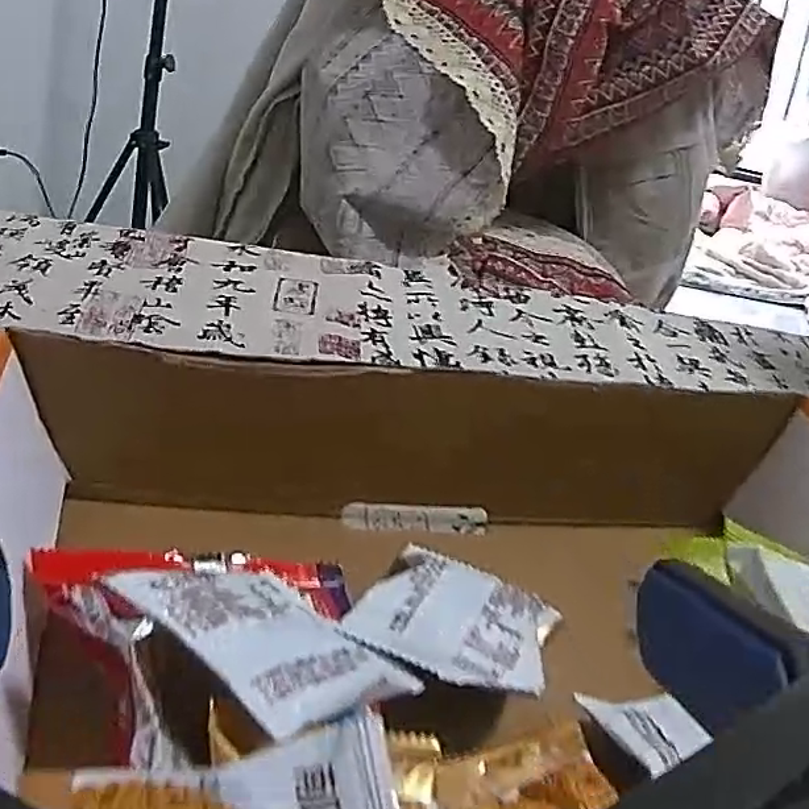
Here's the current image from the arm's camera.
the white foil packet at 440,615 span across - 5.8 cm
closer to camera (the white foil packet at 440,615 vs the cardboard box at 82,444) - The white foil packet
